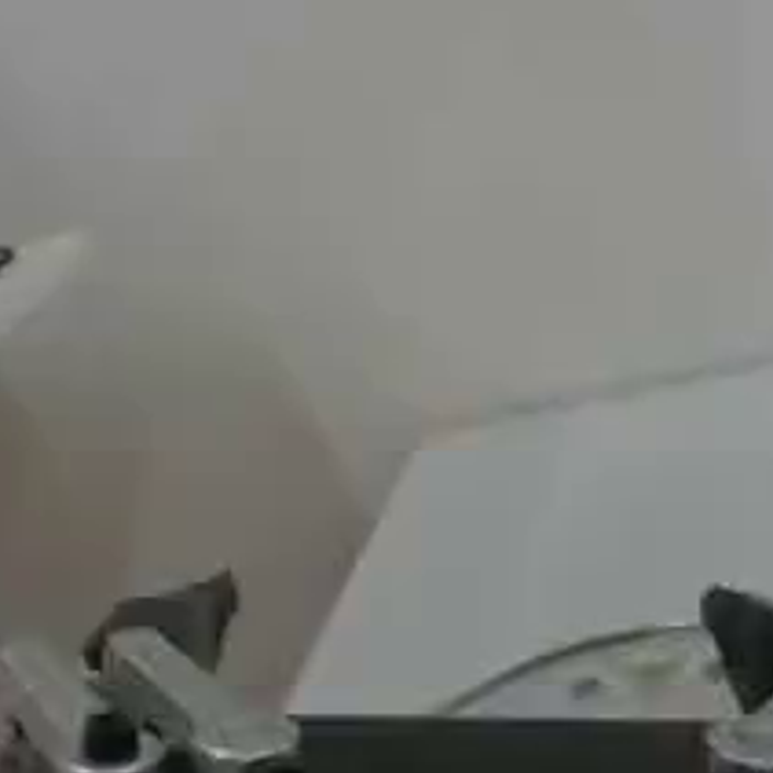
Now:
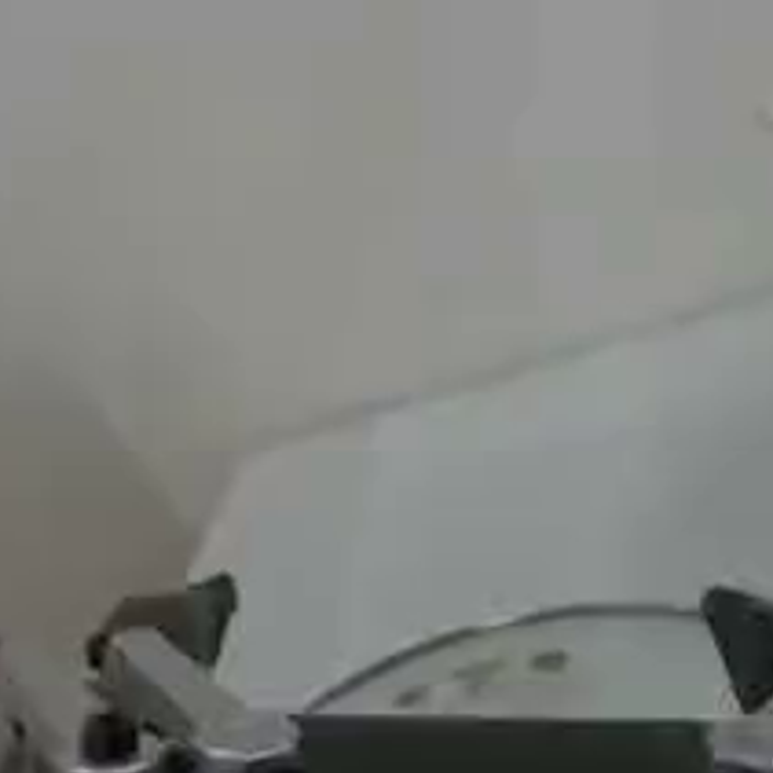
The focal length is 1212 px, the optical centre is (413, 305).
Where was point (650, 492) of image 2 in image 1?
out of view
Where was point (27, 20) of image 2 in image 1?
[251, 2]
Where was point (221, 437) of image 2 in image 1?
[402, 417]
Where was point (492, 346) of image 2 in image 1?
[679, 350]
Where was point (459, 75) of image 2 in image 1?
[668, 77]
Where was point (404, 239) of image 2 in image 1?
[599, 238]
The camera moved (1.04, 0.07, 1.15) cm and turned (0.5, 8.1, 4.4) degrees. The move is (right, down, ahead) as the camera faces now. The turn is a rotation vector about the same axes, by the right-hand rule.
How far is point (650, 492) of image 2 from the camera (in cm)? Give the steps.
Match in image 1: out of view, so can't triangulate
Estimated depth ≈ 56.6 cm
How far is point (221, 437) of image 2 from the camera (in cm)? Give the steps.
Match in image 1: (402, 417)
Lens distortion: small
Corrected for the turn = (402, 417) rotated by (-0.5, -8.1, -4.4) degrees = (239, 436)
Disparity in x = 239 - 221 = 18 px
Pixels from centre = 239 - 413 = -174 px
Depth = (focal length · move right - pixels from centre · move ahead) / disparity = (1212 · 1.04 - (-174) · 1.15) / 18 = (1260.48 - (-200.1)) / 18 = 1460.58 / 18 = 81.1 cm
